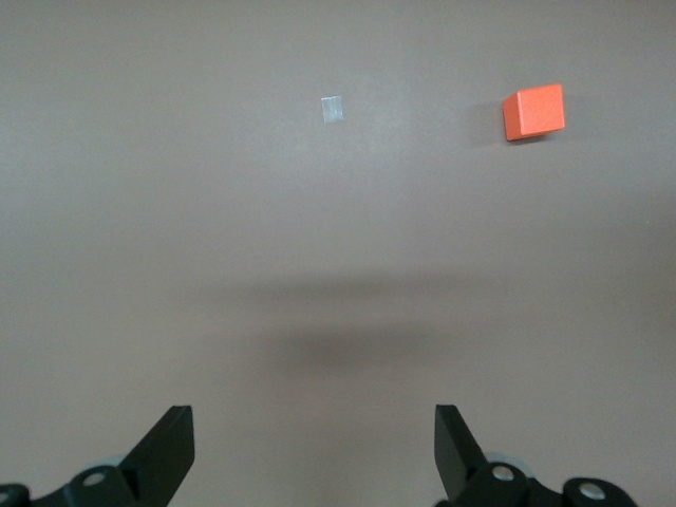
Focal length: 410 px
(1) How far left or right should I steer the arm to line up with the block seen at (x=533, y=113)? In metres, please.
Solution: Right by 0.224 metres.
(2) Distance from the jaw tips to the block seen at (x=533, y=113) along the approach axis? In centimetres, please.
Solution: About 30.6 centimetres.
